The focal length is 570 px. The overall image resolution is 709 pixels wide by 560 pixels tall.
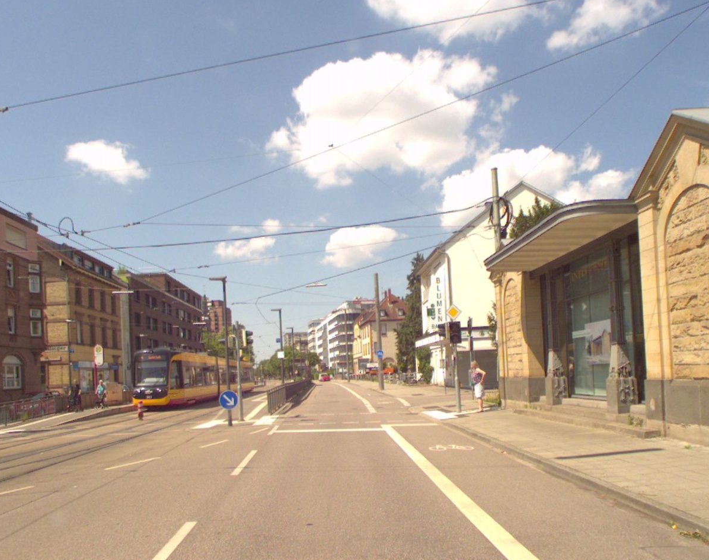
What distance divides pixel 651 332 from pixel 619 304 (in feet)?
5.64

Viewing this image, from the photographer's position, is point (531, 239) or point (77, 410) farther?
point (77, 410)

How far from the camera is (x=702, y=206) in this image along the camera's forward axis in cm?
982

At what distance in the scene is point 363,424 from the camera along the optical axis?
17322mm

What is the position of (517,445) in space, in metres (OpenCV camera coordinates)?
(3.08, 3.17, 10.87)

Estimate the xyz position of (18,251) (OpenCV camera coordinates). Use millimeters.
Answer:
(-25727, -2005, 43067)

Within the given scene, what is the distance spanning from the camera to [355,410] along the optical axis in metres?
23.3

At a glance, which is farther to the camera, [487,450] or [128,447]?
[128,447]

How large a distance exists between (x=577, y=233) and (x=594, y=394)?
4.79 meters

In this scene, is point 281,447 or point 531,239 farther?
point 531,239

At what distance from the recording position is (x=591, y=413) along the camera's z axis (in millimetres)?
13056

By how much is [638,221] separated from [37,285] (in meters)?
44.9

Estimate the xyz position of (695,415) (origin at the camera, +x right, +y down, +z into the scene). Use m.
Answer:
(5.55, 2.23, 9.56)

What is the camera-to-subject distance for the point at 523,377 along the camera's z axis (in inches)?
686

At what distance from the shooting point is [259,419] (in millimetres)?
20159

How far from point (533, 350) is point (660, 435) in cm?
682

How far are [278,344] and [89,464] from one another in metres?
17.8

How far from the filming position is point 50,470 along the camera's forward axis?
1020 centimetres

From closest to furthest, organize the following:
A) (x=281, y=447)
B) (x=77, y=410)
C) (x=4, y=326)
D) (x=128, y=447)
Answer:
(x=281, y=447) → (x=128, y=447) → (x=77, y=410) → (x=4, y=326)

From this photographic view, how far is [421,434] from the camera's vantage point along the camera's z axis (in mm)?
14161

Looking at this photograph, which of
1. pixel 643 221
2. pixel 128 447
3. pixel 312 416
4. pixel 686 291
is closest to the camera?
pixel 686 291

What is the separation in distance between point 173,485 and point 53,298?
49.6 metres

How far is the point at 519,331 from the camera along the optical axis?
18.2 metres
